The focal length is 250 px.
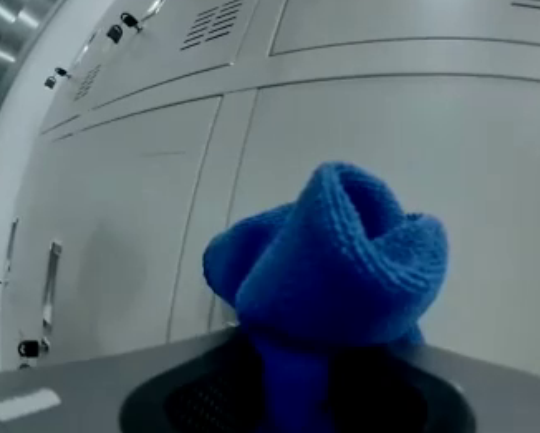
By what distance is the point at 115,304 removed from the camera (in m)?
0.181

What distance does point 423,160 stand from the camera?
102 mm

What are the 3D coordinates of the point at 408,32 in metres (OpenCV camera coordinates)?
(0.084, -0.115, 0.119)

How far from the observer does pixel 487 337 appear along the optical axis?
0.246 ft

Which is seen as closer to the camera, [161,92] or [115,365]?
[115,365]

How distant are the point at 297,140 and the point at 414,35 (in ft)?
0.332

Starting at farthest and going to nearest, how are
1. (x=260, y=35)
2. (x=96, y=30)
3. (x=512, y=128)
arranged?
(x=96, y=30)
(x=260, y=35)
(x=512, y=128)

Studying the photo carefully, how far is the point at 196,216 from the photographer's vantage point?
15.8 cm

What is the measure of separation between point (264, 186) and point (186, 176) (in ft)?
0.210

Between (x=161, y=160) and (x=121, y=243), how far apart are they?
0.073 metres

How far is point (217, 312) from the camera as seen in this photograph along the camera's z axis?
13.6 centimetres

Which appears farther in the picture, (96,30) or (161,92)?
(96,30)

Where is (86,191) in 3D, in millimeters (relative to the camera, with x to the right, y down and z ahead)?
(-197, -24, 242)

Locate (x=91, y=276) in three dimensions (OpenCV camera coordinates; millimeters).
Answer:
(-161, 55, 204)

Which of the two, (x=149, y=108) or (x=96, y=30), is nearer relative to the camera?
(x=149, y=108)

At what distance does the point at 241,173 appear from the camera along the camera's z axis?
0.490 ft

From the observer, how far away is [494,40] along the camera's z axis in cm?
9.2

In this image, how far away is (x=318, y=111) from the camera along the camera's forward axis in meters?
0.134

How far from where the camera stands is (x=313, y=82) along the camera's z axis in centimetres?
14.1

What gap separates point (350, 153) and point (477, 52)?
100 millimetres

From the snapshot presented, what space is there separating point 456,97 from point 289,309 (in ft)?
0.423

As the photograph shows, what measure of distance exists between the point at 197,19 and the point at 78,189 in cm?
23.4

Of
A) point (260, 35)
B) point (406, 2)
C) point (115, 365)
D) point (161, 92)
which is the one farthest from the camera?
point (161, 92)
